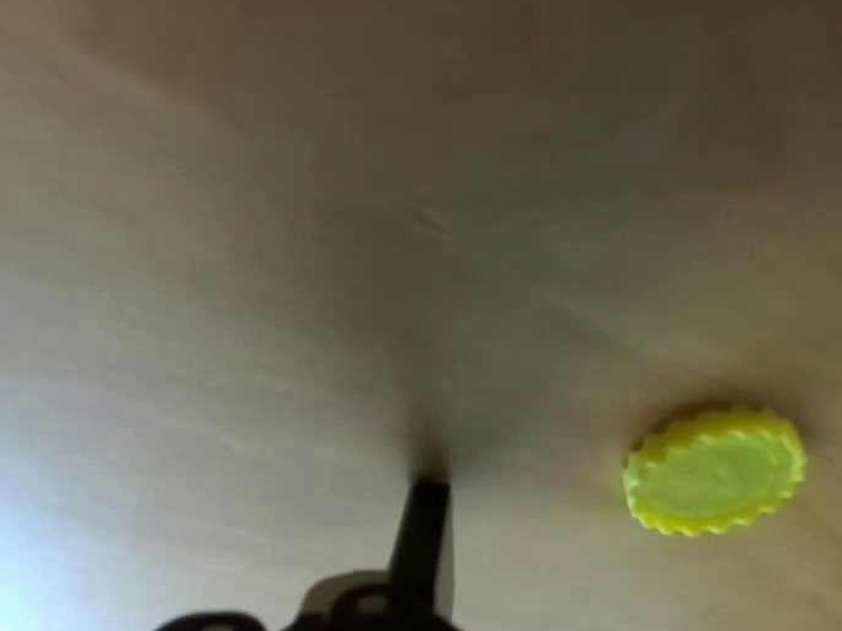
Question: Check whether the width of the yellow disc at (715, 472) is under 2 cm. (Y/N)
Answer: N.

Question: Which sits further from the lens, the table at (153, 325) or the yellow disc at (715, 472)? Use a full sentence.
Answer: Between the yellow disc at (715, 472) and the table at (153, 325), the more distant from the lens is the yellow disc.

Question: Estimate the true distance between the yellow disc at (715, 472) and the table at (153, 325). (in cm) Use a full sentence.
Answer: As the crow flies, the yellow disc at (715, 472) to the table at (153, 325) is 9.0 cm.

